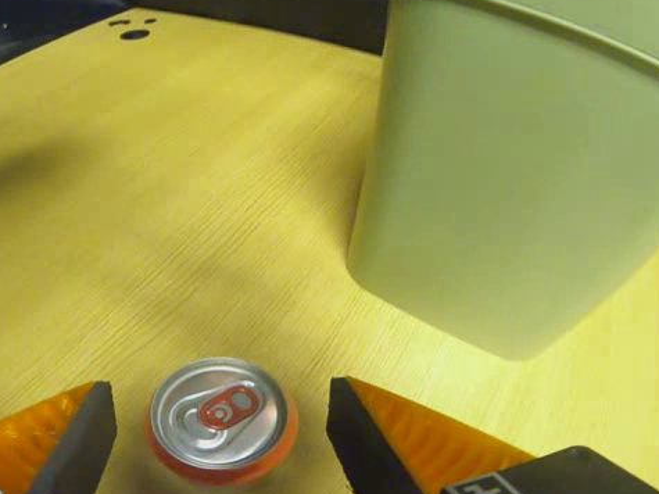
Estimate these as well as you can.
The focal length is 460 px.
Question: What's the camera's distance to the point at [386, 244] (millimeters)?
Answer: 292 mm or so.

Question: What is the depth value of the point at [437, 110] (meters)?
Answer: About 0.205 m.

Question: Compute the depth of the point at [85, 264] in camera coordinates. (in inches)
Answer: Close to 11.8 in.

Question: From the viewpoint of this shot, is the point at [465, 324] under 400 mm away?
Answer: Yes.

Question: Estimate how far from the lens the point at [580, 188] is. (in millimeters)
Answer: Estimated at 189 mm.

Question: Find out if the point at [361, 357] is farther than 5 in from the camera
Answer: Yes.

